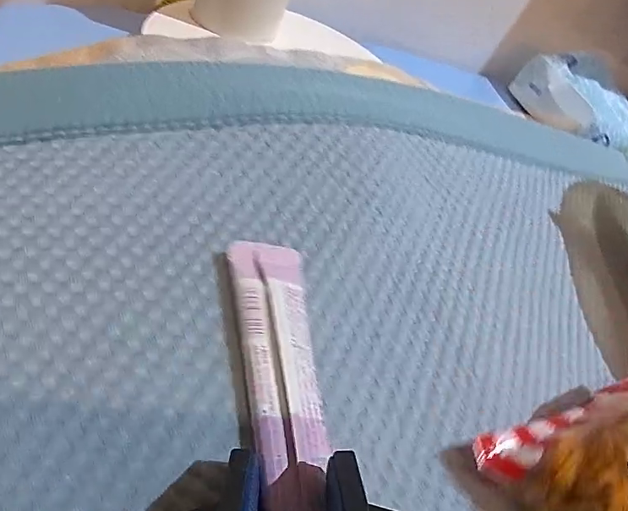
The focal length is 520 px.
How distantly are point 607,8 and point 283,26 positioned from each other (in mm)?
352

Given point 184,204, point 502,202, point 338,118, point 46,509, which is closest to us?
point 46,509

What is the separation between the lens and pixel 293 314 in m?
0.155

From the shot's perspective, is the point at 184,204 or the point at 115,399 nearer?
the point at 115,399

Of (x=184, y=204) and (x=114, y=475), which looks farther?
(x=184, y=204)

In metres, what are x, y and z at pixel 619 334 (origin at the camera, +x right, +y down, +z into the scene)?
(0.164, 0.036, 0.242)

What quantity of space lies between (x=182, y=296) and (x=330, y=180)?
0.082 m

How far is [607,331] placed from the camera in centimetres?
23.9

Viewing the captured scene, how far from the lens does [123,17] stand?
27.9 centimetres

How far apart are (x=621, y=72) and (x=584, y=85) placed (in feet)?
0.591

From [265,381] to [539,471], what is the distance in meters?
0.092

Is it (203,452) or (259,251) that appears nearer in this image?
(203,452)

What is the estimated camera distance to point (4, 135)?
0.520ft

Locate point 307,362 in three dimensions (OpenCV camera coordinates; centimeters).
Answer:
(-0.2, 3.0, 14.5)

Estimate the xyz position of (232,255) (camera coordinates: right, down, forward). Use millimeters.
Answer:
(-25, 0, 162)

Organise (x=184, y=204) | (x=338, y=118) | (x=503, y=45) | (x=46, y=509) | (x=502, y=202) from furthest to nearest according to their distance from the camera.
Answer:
1. (x=503, y=45)
2. (x=502, y=202)
3. (x=338, y=118)
4. (x=184, y=204)
5. (x=46, y=509)

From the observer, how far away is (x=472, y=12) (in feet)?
1.280

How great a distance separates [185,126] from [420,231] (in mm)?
103

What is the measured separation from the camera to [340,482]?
10.0 cm

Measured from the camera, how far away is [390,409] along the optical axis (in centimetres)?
15.4

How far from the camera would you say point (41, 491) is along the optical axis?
0.323 feet

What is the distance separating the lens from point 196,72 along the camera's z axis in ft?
0.668

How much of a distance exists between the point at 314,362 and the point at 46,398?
78mm
